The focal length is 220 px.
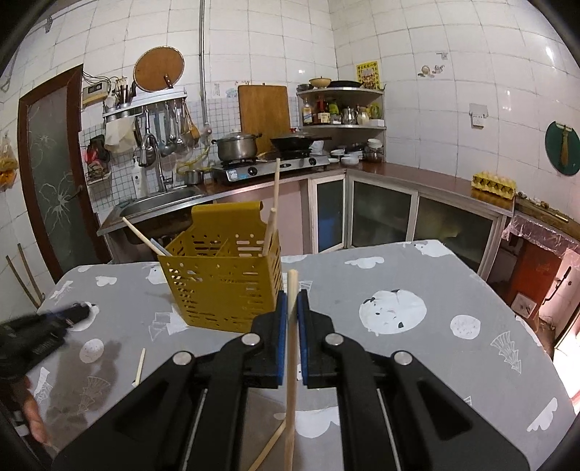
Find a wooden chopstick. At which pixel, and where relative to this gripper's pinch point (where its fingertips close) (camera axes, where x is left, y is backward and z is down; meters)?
[290,362], offset (0.001, 0.018, 0.033)

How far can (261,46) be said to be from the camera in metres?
1.323

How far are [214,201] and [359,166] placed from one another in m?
1.086

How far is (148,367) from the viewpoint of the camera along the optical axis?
0.226m

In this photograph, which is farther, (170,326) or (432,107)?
(432,107)

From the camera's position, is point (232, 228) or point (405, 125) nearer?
point (232, 228)

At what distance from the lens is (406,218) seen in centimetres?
119.0

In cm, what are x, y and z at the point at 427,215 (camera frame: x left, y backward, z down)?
(-76.7, -107.8, -12.8)

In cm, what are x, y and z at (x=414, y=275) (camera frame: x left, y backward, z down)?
(-23.5, -37.4, 7.2)

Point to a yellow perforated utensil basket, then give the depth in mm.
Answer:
(223,280), 259 mm

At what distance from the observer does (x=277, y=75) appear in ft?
4.941

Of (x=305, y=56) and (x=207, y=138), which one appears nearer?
(x=207, y=138)

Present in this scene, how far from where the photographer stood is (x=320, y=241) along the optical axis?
5.159 feet

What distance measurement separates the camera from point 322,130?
1866 millimetres

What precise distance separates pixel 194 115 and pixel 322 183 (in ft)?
3.338

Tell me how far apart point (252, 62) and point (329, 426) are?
6.595 feet

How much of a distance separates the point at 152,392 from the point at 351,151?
2081mm

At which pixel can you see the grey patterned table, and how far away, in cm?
[416,290], 33.9 cm

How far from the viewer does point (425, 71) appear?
1099mm

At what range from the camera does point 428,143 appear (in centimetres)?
136.2
